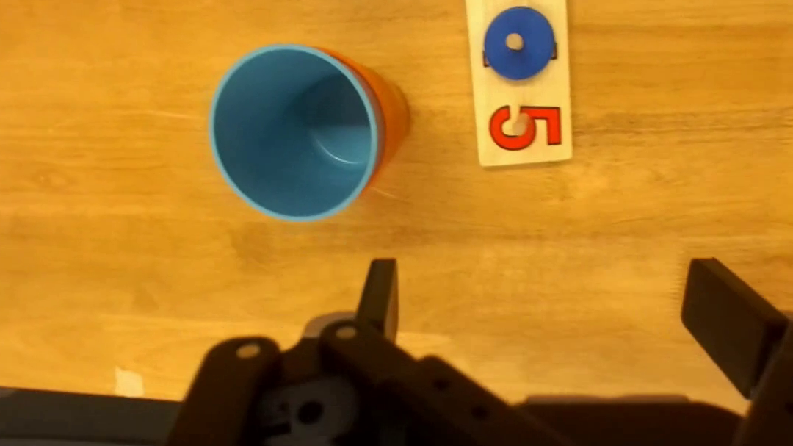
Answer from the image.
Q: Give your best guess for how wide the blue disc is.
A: ~4cm
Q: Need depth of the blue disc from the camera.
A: ~29cm
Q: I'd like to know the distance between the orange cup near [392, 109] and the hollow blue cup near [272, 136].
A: ~7cm
